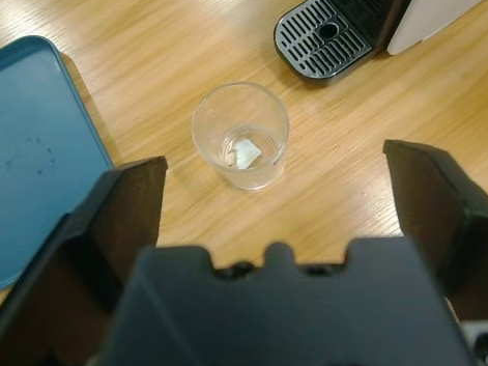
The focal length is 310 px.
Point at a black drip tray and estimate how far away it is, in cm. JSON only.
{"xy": [317, 40], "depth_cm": 30.3}
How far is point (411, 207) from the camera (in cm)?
10.0
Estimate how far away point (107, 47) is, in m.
0.334
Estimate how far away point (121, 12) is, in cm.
34.3
